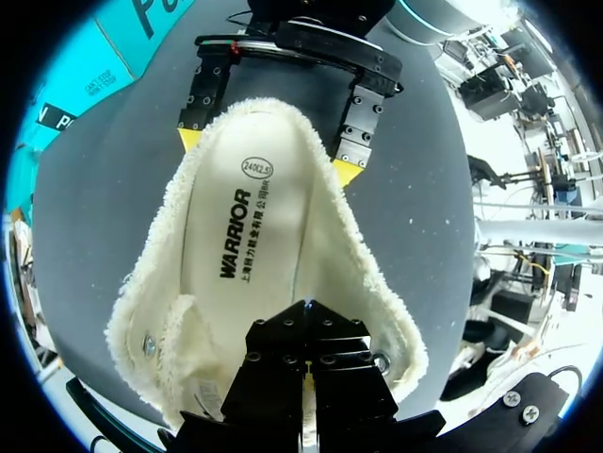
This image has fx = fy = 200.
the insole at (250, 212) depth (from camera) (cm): 10
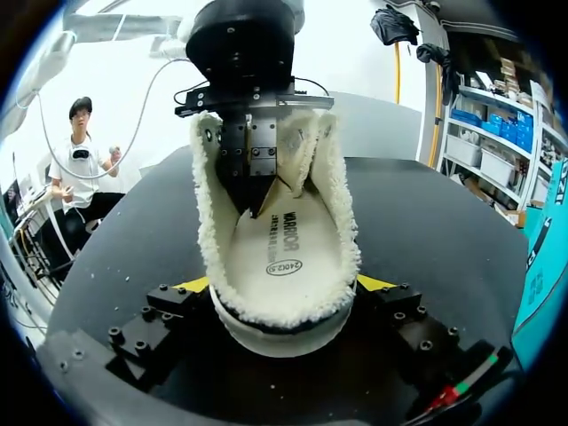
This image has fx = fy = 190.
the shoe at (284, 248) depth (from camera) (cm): 11
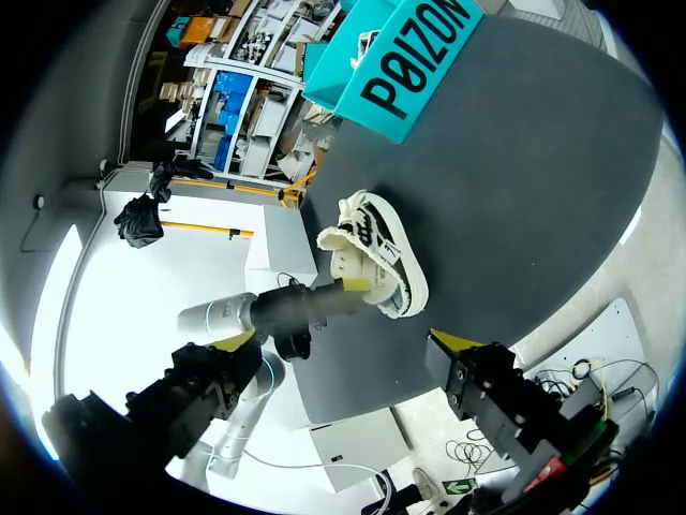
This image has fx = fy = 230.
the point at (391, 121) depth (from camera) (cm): 35
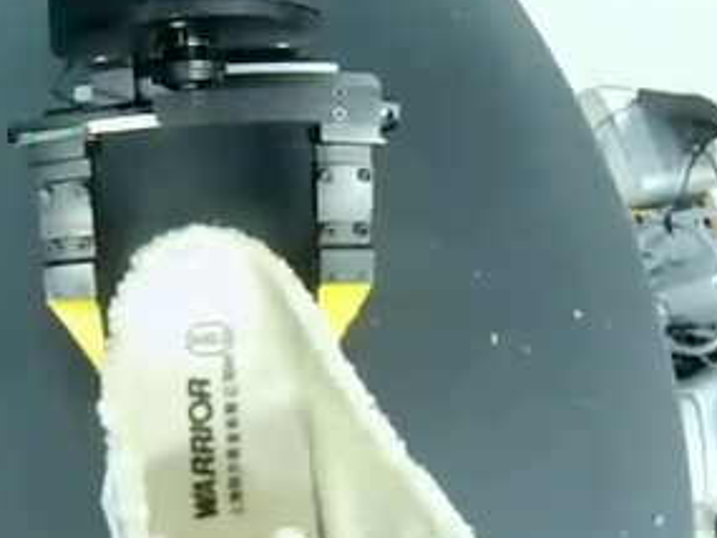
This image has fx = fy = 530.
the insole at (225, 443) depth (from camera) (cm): 17
